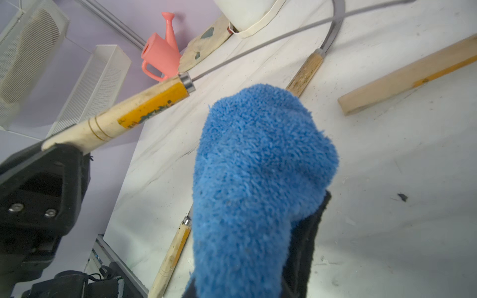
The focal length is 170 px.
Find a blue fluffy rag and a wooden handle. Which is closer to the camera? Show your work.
Blue fluffy rag: at (267, 159), depth ≈ 5.9 cm
Wooden handle: at (360, 97), depth ≈ 18.4 cm
Compare the depths: 5.9 < 18.4
Closer to the camera: blue fluffy rag
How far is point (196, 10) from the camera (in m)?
0.573
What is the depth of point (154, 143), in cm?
55.5
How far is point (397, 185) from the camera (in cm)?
15.8
